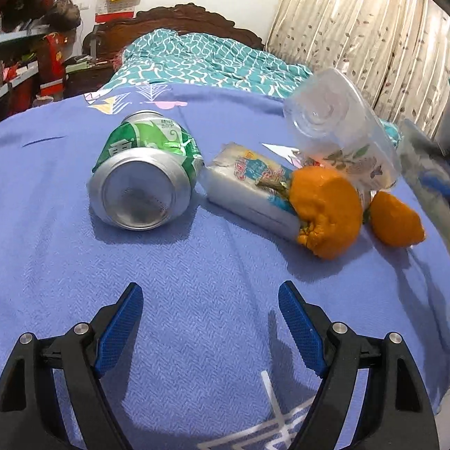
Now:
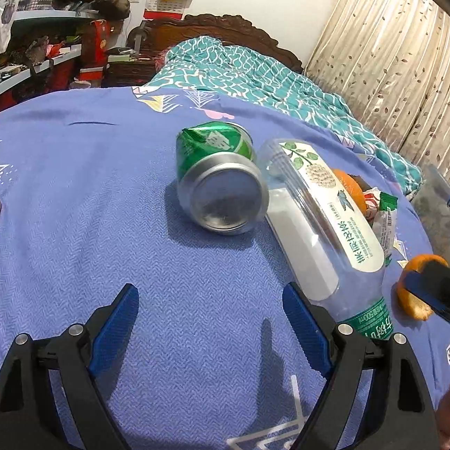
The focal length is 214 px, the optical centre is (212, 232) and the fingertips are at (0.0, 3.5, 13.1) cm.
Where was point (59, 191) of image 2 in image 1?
[15, 216]
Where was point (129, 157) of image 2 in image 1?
[77, 166]
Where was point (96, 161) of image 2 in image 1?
[48, 178]
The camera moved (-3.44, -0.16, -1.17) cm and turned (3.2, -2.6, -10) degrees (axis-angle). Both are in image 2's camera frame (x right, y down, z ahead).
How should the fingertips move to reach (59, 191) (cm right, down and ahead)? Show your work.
Match in image 1: (15, 216)
Lens distortion: too large to triangulate
Depth ≈ 15.4 cm
Right of the camera ≈ -13.8 cm
Down from the camera ≈ -3.7 cm
From the fingertips = (right, down, depth) - fingertips = (-13.8, -3.7, 15.4) - (0.0, 3.5, 13.1) = (-13.8, -7.2, 2.3) cm
Would the fingertips close on that exact spot? no
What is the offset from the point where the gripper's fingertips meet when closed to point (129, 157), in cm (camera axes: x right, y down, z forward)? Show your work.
Match in image 1: (77, 166)
Lens distortion: too large to triangulate
Depth ≈ 20.8 cm
Right of the camera ≈ -8.9 cm
Down from the camera ≈ -8.1 cm
From the fingertips = (right, down, depth) - fingertips = (-8.9, -8.1, 20.8) - (0.0, 3.5, 13.1) = (-8.9, -11.6, 7.7) cm
Would the fingertips close on that exact spot? no
